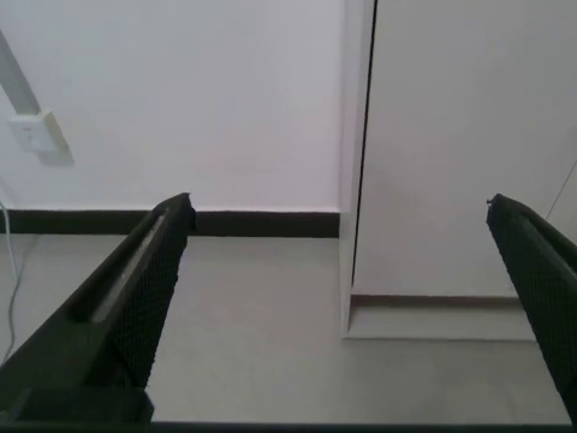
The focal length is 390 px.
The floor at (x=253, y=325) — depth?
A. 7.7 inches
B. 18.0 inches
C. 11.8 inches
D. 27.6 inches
D.
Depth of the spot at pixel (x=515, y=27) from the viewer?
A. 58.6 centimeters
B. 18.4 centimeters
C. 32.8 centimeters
C.
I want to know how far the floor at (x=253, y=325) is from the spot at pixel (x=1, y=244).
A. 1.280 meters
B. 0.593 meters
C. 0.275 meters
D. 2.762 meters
B.
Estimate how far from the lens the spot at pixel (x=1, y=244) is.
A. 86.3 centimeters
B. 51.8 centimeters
A.
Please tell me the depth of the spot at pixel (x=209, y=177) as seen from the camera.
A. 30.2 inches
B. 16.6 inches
A.
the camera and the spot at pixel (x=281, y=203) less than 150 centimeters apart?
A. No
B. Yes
B.
